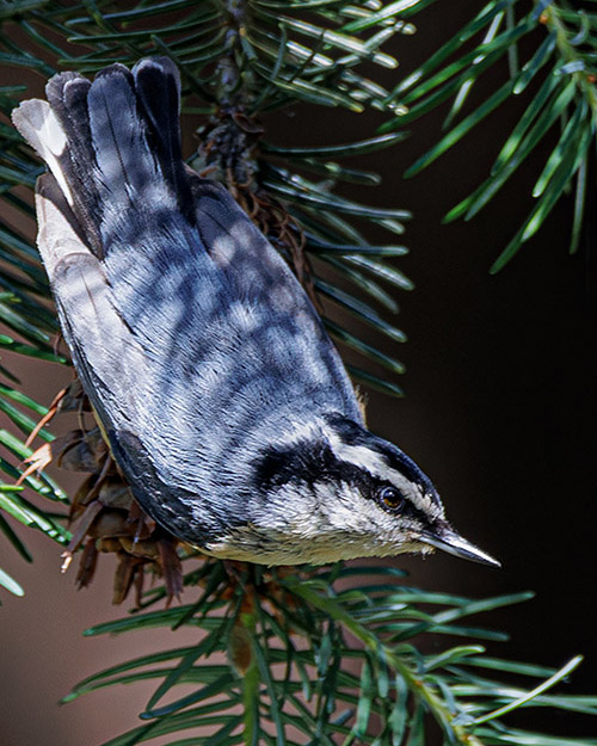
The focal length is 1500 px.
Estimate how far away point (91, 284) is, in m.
0.233
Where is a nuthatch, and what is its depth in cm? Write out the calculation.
Pixel: (207, 344)
Opposite edges: (49, 82), (343, 559)
Apparent span = sqrt((343 - 49)^2 + (559 - 82)^2) = 560 px
Physical span: about 8.7 cm
Distance = focal length * physical span / apparent span = 1500 * 8.7 / 560 = 23.3 cm
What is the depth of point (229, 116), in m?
0.232
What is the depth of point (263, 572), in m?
0.223
